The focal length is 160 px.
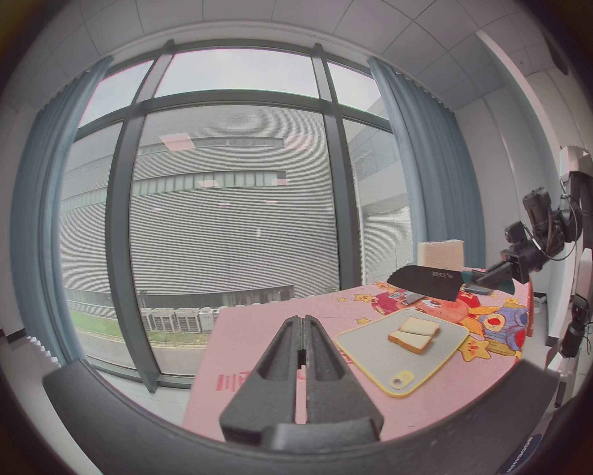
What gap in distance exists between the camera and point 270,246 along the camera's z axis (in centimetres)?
98.6

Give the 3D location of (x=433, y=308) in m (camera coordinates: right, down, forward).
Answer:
(0.394, 0.205, 0.350)

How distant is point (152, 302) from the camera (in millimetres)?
776

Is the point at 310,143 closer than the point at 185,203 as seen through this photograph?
No

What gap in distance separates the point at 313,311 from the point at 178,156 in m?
1.154

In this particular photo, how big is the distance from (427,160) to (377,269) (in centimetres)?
97.1

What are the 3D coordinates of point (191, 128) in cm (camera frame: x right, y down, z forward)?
(-70.1, -72.9, 84.6)

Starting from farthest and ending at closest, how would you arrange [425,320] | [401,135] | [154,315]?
[401,135], [154,315], [425,320]

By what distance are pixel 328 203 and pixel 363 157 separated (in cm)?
52.4

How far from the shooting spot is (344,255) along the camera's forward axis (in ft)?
3.373

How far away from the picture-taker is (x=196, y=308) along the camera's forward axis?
85.6 centimetres

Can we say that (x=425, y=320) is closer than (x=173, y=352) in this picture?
Yes

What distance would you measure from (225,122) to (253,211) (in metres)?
0.663

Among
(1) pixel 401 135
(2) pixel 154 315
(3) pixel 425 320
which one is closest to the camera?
(3) pixel 425 320

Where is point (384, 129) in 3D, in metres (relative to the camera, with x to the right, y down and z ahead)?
(0.846, -1.022, 1.240)

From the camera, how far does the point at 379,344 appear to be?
0.264 m

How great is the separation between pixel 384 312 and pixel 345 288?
0.647 meters

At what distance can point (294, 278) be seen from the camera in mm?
1023

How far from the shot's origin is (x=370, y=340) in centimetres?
28.1

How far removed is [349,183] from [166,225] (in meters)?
1.164

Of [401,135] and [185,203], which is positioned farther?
[401,135]

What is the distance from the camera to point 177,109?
0.806 meters

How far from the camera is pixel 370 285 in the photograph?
64.4cm
